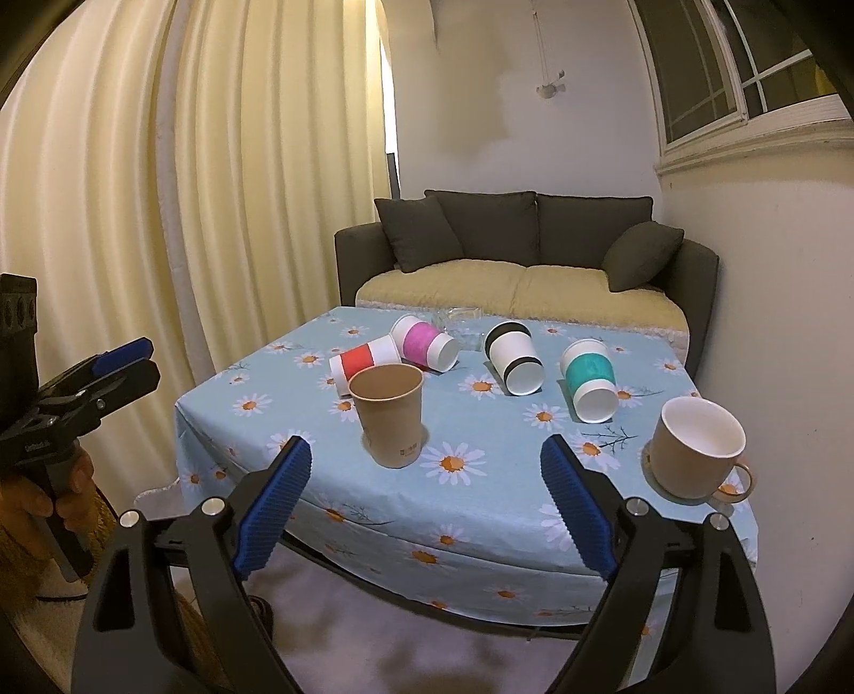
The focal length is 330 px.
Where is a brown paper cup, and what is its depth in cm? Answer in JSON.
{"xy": [388, 414], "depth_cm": 28.3}
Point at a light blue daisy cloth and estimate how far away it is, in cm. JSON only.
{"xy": [481, 513], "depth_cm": 25.8}
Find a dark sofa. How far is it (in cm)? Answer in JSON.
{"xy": [523, 250], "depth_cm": 138.6}
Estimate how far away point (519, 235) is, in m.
1.370
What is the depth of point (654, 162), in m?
1.079
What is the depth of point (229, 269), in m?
0.952
